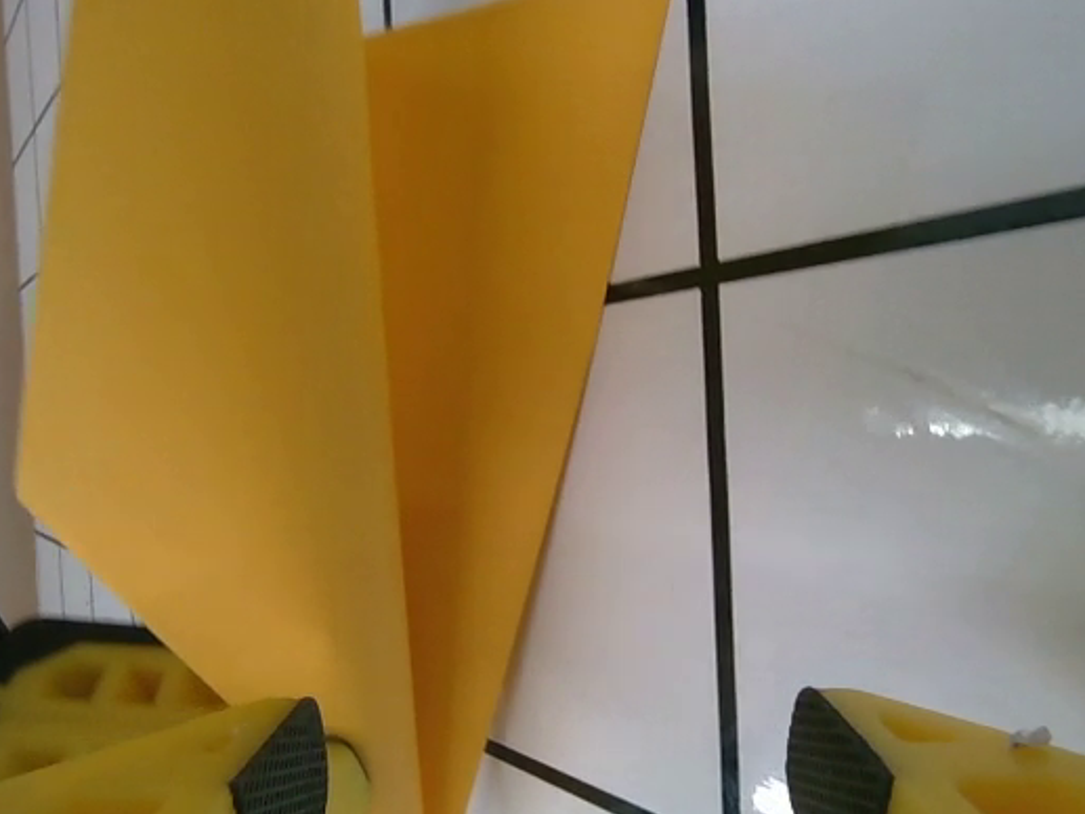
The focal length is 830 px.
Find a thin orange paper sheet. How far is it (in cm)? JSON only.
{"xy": [332, 244], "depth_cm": 11.5}
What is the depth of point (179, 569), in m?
0.131
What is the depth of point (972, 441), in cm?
10.8
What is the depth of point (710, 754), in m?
0.144
